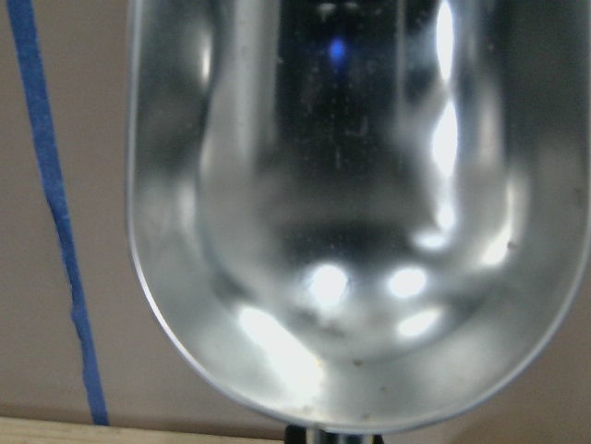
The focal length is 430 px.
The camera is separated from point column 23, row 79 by 164 mm.
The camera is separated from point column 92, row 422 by 251 mm.
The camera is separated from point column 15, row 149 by 177 mm.
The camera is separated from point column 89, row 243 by 196 mm.
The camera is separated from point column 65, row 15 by 154 mm.
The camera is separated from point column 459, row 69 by 144 mm.
